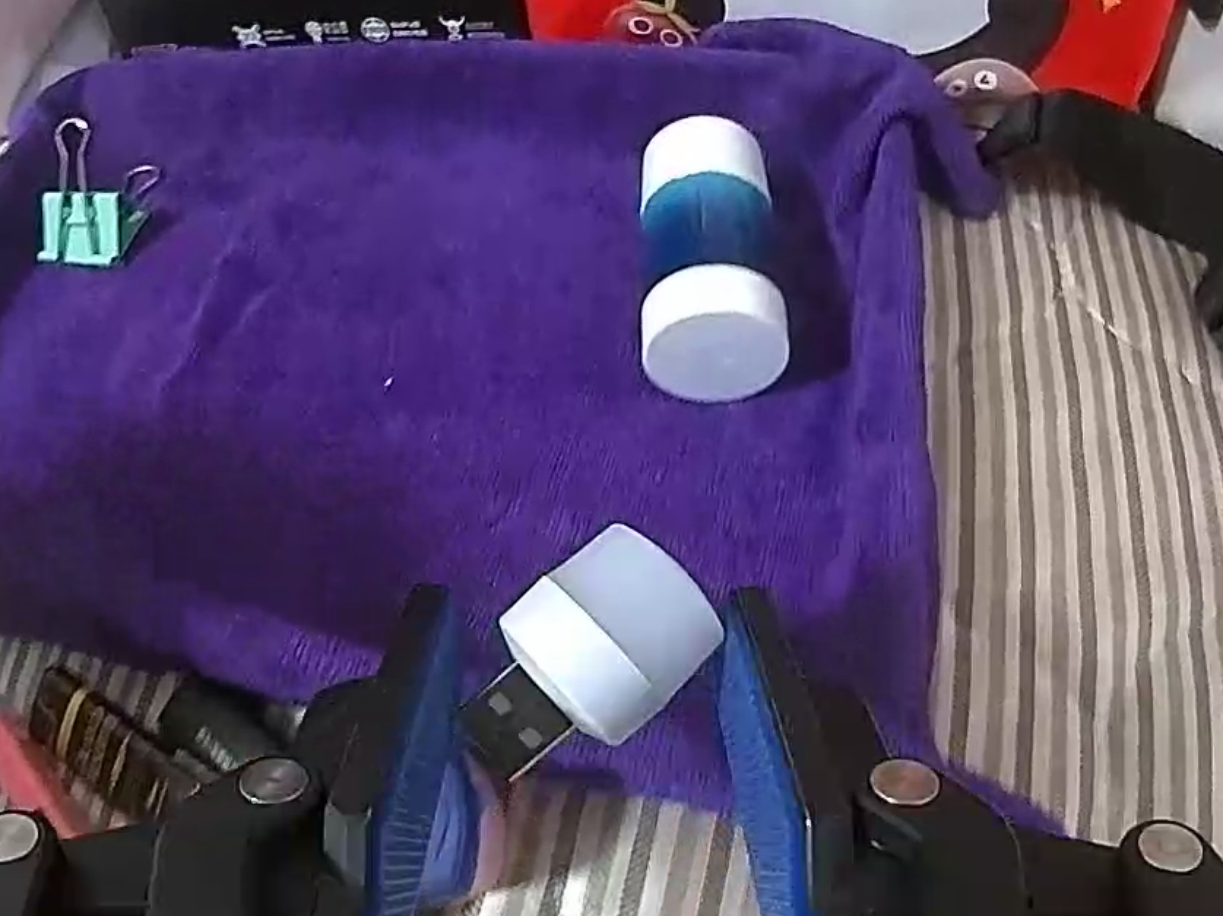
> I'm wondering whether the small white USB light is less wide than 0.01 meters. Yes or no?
No.
